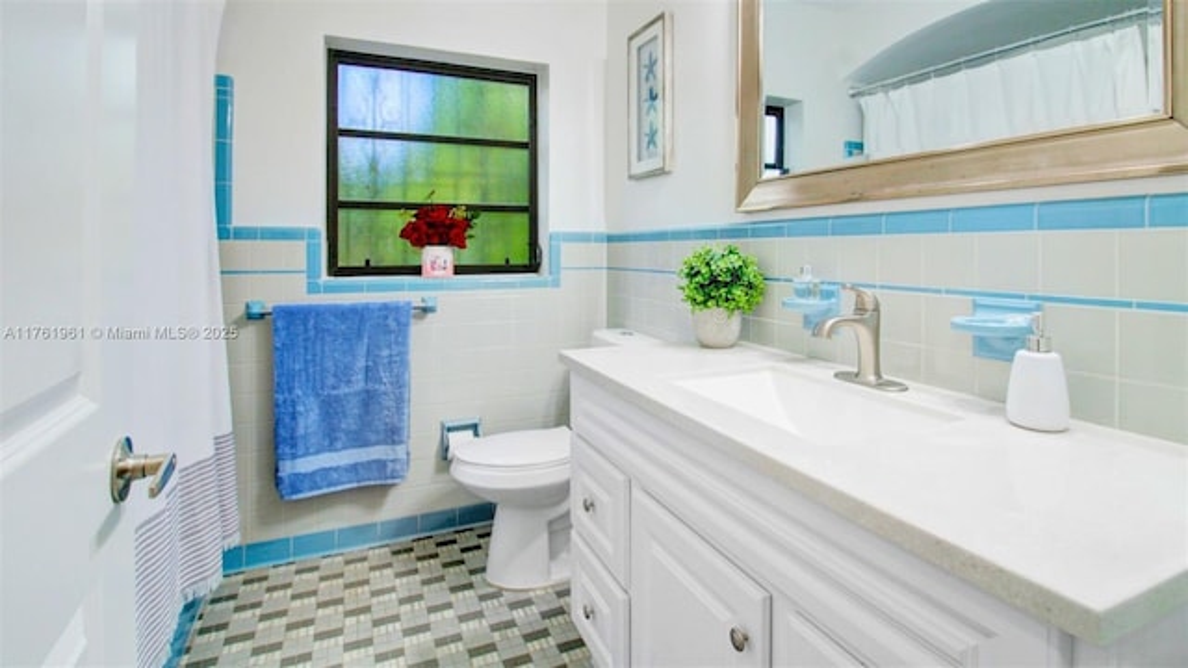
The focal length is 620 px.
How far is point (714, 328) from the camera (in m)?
1.683
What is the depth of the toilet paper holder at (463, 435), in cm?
237.1
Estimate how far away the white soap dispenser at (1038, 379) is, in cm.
89.2
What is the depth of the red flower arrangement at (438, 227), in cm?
231.8
